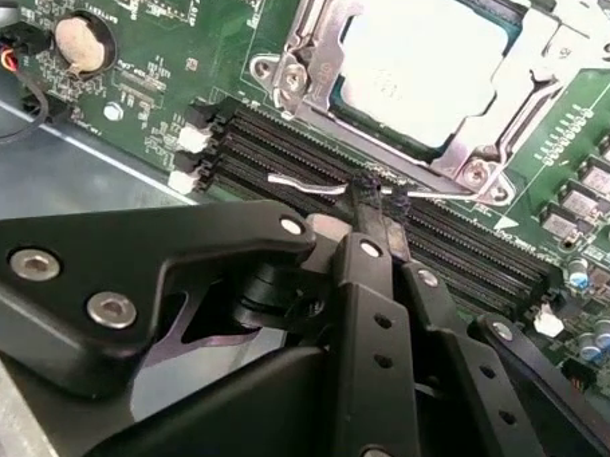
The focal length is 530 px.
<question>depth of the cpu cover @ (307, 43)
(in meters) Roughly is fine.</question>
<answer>0.17 m</answer>
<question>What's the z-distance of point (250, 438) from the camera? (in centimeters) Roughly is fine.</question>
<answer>7 cm</answer>
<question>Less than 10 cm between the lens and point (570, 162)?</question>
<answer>no</answer>
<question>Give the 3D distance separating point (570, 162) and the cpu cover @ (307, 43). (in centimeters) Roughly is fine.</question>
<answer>9 cm</answer>
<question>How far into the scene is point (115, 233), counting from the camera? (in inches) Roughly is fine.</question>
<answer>3 in</answer>
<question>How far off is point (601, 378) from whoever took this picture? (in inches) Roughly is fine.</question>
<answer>9 in</answer>
